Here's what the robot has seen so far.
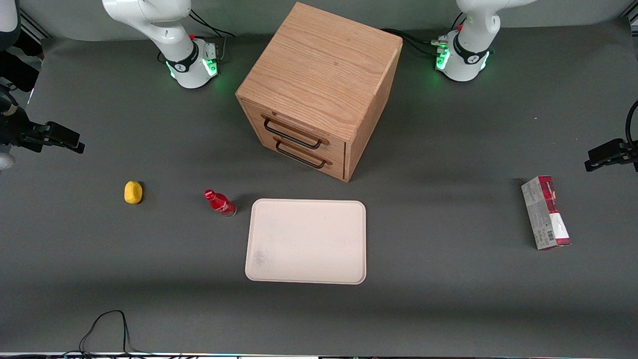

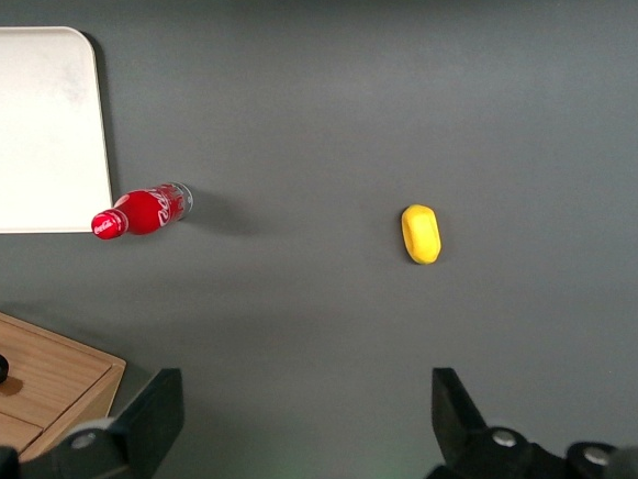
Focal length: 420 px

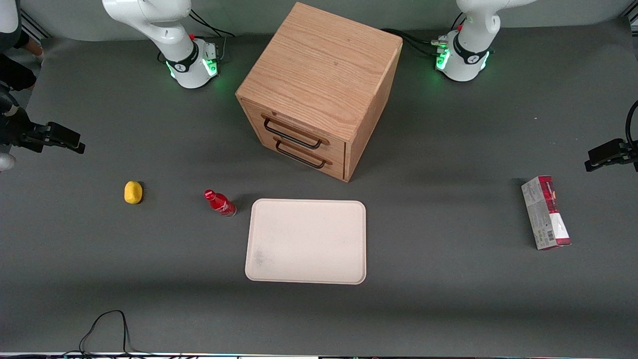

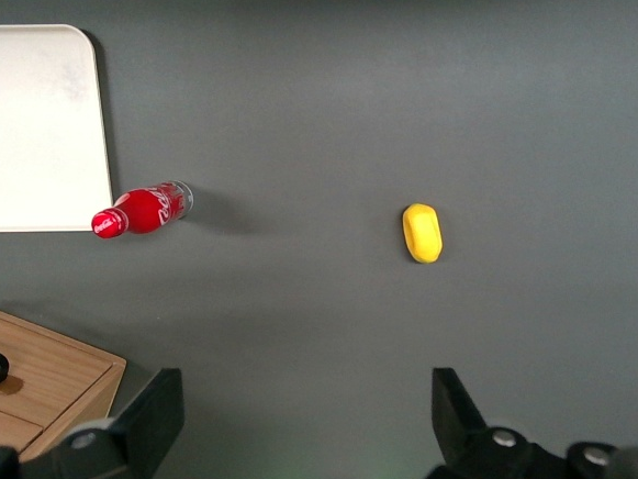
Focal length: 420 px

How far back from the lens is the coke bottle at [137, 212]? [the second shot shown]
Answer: About 45.5 cm
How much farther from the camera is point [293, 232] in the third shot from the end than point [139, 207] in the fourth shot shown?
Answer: 14.4 cm
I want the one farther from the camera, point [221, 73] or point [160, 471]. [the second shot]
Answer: Point [160, 471]
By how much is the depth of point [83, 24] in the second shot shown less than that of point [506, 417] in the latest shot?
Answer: 11.5 cm
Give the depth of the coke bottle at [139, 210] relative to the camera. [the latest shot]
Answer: About 45.6 cm
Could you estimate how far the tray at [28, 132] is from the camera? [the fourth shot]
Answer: About 57.7 cm
